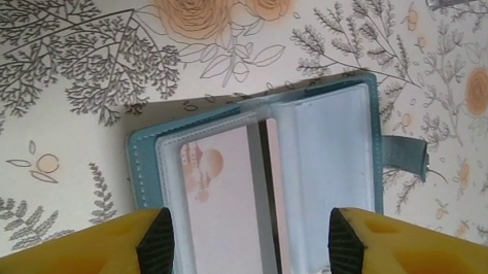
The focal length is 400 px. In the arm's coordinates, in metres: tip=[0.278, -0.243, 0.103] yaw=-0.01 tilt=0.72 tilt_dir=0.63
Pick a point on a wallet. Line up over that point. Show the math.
Wallet: pixel (250, 174)
Going straight down, the gripper lands at: (137, 162)
Offset right in the image: about 0.053 m
Offset up in the image: about -0.013 m
Image right, in the arm's axes = (cos(yaw), sin(yaw)) = (cos(-0.01), sin(-0.01)) = (1.000, -0.010)
Image up, in the arm's axes = (-sin(yaw), cos(yaw)) = (0.010, 1.000)
Move = offset right * image right + offset up * image up = 0.053 * (1.000, -0.010) + (-0.013) * (0.010, 1.000) = (0.053, -0.014) m
Target = tip + move = (0.278, -0.243) + (0.053, -0.014) = (0.331, -0.257) m
Distance to move = sqrt(0.053^2 + (-0.014)^2) = 0.055 m
Lined up already (within 0.02 m)? 0.055 >= 0.02, so no
